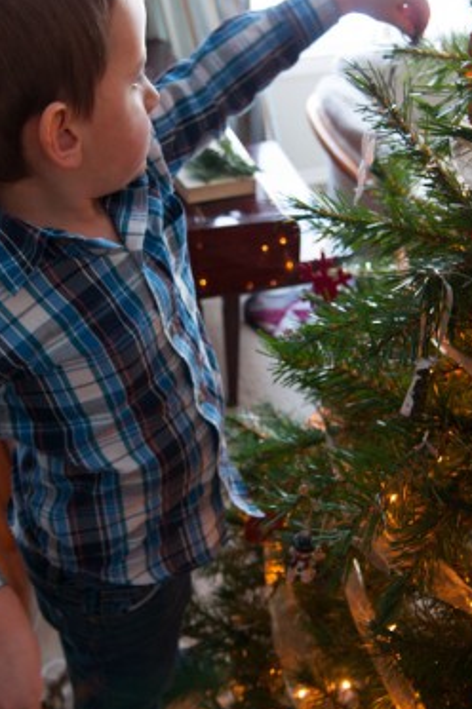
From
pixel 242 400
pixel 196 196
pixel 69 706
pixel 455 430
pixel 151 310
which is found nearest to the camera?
pixel 455 430

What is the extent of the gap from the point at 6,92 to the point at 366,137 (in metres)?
0.28

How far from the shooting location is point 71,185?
703 millimetres

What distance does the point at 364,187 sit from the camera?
67 centimetres

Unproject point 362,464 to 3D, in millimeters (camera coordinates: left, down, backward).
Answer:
(-90, 78, -587)

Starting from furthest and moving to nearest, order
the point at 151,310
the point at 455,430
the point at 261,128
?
the point at 261,128
the point at 151,310
the point at 455,430

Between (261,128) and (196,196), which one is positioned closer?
(196,196)

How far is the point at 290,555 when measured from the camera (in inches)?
29.1

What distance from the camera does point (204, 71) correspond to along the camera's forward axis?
2.97ft

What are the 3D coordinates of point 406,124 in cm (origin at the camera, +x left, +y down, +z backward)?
(-12, -17, -59)

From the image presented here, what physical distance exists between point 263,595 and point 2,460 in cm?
43

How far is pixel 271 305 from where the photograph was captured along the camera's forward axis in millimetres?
2517

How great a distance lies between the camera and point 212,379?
2.91 feet

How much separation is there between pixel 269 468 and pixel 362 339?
272mm

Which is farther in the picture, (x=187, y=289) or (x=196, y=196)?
(x=196, y=196)

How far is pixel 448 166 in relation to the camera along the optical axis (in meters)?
0.60

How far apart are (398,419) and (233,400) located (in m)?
1.52

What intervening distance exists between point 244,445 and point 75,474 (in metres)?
0.23

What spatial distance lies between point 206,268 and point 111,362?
0.97 m

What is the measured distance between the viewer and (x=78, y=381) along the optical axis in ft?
2.41

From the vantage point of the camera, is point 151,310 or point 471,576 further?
point 151,310

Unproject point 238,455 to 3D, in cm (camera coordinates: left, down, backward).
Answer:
(0, 11, -92)

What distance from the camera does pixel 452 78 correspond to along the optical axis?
637 mm
